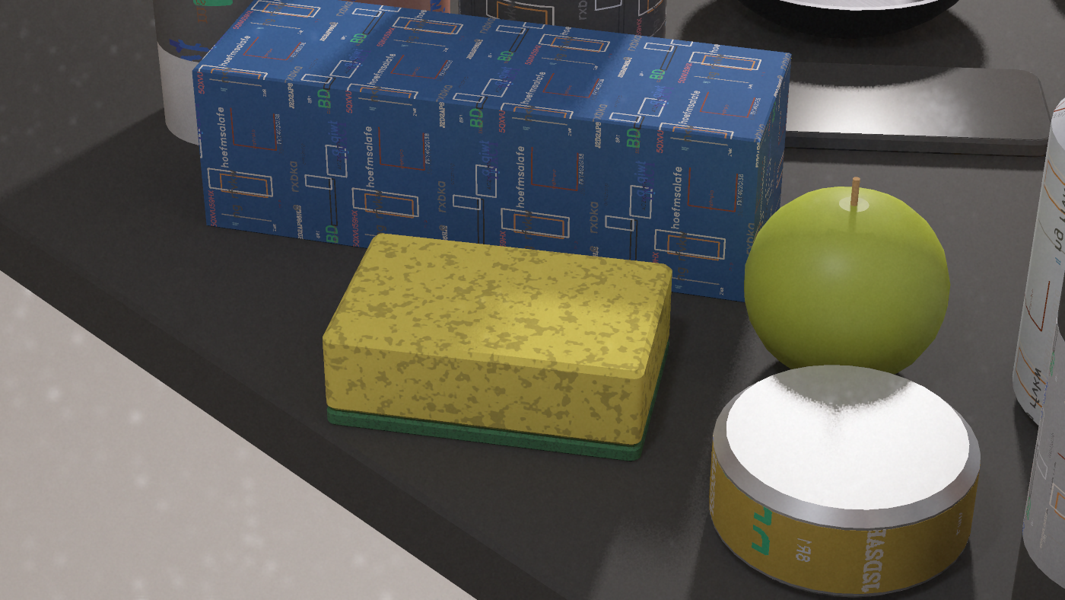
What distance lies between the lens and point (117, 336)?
0.823 metres

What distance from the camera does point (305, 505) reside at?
1.957 meters

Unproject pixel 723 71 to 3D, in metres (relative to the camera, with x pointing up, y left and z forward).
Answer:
(0.087, -0.073, 0.813)

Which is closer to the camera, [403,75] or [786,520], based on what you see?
[786,520]

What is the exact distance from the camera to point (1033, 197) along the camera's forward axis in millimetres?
874

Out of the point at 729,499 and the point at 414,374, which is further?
the point at 414,374

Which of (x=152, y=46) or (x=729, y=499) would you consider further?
(x=152, y=46)

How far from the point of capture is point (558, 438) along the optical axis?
725mm

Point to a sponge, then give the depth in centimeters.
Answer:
(500, 346), 71.7 centimeters

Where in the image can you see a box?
[492,136]

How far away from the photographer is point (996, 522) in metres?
0.697

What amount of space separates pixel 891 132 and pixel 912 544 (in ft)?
0.958

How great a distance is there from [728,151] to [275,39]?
0.189 meters

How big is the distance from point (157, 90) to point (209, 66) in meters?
0.143

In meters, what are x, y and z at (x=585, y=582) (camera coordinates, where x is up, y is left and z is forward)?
(-0.089, -0.017, 0.672)

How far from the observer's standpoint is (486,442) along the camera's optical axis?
2.398 ft

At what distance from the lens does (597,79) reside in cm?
80.8

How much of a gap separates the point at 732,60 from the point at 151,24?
1.050 ft

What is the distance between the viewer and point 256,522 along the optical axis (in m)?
1.936
